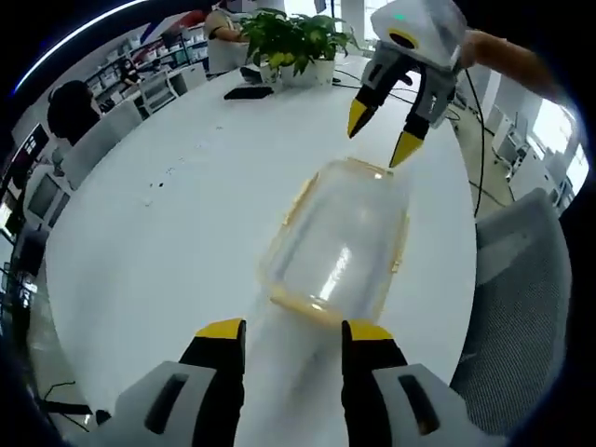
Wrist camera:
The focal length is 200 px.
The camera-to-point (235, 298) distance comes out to 8.4 inches.
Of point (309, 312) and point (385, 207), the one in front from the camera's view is point (309, 312).
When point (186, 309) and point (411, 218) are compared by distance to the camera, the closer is point (186, 309).
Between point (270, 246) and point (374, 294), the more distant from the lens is point (270, 246).
